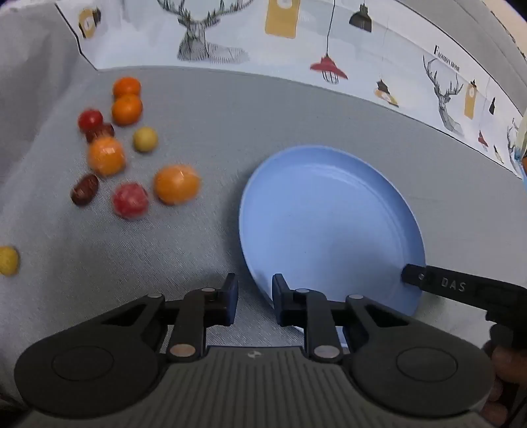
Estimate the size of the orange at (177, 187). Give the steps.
Real span ≈ 3.3 cm
Opposite edges: (173, 165), (181, 203)
Span in pixels = √((181 − 173)² + (203 − 165)²) = 39 px
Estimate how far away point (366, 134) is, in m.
0.327
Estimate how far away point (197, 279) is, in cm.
18.2
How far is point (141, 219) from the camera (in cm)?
19.4
